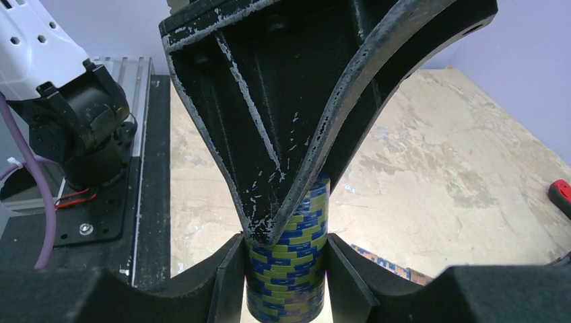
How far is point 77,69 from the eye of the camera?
0.895 feet

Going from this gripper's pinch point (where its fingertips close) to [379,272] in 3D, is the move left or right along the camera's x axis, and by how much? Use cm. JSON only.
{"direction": "right", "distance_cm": 2.8}

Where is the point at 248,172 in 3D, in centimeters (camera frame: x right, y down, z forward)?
(-1.5, 0.3, 10.2)

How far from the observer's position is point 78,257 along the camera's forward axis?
0.309m

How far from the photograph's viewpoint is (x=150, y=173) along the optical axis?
1.326 feet

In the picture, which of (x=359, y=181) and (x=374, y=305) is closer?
(x=374, y=305)

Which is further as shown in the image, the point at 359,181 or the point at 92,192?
the point at 359,181

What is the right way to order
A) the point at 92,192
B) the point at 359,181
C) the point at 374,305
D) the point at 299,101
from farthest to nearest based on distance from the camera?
the point at 359,181
the point at 92,192
the point at 299,101
the point at 374,305

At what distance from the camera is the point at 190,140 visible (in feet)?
1.498

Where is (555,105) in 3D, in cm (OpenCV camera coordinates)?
(51.3, -11.5, 55.9)

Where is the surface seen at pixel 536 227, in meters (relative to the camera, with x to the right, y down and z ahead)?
(0.368, 0.093, 0.431)

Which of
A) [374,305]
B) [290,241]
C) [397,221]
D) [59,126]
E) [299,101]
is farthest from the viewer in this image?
[397,221]

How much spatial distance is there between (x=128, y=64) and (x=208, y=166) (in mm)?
306

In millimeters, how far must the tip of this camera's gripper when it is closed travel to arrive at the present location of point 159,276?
234

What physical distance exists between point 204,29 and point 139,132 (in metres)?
0.417

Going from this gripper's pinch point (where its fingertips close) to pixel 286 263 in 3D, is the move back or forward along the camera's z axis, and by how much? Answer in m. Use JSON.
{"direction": "back", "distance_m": 0.025}

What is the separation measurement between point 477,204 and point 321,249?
41.8 centimetres

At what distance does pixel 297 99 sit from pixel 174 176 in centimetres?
35.6

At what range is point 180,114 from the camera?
49.5 cm

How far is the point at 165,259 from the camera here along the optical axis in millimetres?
327

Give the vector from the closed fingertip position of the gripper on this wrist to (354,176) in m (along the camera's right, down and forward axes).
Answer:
(0.101, -0.018, 0.305)

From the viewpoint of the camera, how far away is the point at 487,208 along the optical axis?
1.449 feet

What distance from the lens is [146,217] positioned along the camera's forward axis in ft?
1.177

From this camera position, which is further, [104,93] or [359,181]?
[359,181]

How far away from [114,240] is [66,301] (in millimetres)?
353

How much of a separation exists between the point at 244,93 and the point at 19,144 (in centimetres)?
29.6

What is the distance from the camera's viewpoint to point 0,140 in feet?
1.293
